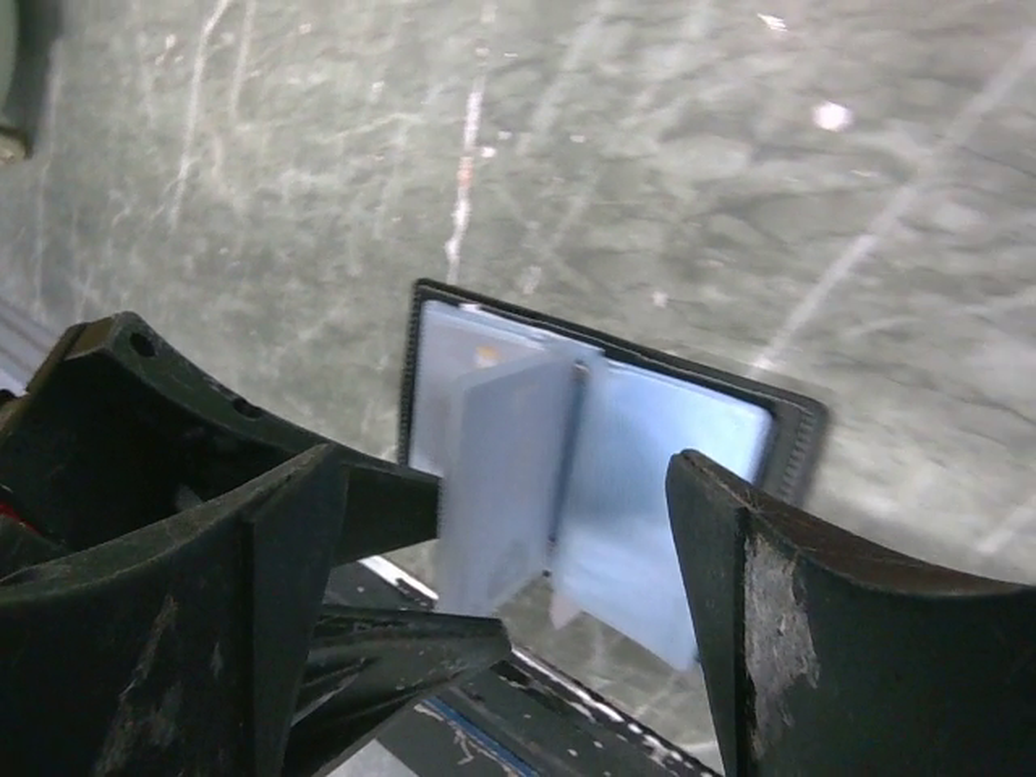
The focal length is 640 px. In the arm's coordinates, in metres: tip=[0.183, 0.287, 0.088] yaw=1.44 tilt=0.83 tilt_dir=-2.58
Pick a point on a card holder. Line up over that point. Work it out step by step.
Card holder: at (547, 421)
Spot straight below the gripper: (639, 390)
Gap right in the picture: about -0.029 m
Gap up in the picture: about -0.014 m
Picture right, in the arm's axes = (cos(yaw), sin(yaw)) = (cos(1.44), sin(1.44)) = (0.130, 0.991)
Picture up, in the arm's axes = (-sin(yaw), cos(yaw)) = (-0.991, 0.130)
Move = gap right * picture right + gap up * picture up = -0.029 * (0.130, 0.991) + (-0.014) * (-0.991, 0.130) = (0.010, -0.031) m
Target = tip + move = (0.183, 0.287) + (0.010, -0.031) = (0.193, 0.256) m
Length of the move = sqrt(0.010^2 + (-0.031)^2) = 0.033 m
Lined up already (within 0.02 m)? 0.033 >= 0.02, so no
